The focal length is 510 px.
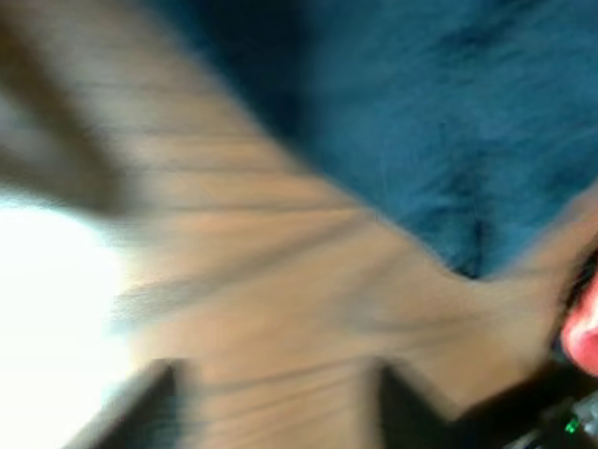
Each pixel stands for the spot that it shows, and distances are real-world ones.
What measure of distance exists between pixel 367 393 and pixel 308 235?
0.128 metres

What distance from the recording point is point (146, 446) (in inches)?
3.03

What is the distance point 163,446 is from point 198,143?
0.057m

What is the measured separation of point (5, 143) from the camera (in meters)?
0.082

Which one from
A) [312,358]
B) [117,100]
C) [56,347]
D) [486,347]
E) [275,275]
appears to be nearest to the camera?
[117,100]

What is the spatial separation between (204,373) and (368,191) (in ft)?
0.246

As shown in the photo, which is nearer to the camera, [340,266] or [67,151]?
[67,151]

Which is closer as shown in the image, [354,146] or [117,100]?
[117,100]

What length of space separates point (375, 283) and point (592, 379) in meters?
0.342

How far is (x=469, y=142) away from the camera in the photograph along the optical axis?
0.155 m

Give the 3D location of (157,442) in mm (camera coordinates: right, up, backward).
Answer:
(-23, -36, -84)

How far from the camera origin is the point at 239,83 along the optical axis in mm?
100

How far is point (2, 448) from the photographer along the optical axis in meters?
0.127

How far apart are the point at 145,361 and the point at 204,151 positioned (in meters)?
0.065

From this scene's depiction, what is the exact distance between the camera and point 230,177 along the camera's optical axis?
0.114m

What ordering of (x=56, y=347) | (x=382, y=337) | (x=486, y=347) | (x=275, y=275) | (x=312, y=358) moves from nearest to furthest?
(x=56, y=347)
(x=275, y=275)
(x=312, y=358)
(x=382, y=337)
(x=486, y=347)

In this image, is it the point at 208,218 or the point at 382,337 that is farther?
the point at 382,337

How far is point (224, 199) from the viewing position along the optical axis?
11.7 cm

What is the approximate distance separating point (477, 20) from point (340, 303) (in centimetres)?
9.7

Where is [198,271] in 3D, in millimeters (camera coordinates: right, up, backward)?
(-25, -12, -127)

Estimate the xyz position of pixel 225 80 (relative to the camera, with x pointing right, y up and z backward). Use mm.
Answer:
(-14, 28, -97)

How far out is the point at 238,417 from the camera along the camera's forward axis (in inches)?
7.31

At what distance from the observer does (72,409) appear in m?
0.133
